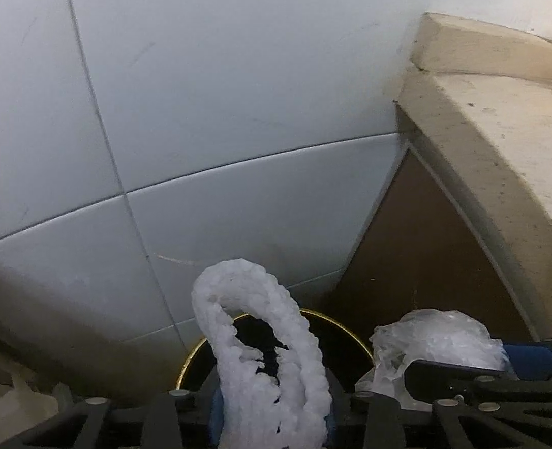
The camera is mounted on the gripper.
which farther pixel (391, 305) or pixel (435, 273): pixel (391, 305)
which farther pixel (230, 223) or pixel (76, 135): pixel (230, 223)
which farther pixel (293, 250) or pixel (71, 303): pixel (293, 250)
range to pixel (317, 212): 351 millimetres
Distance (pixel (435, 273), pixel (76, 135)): 291 millimetres
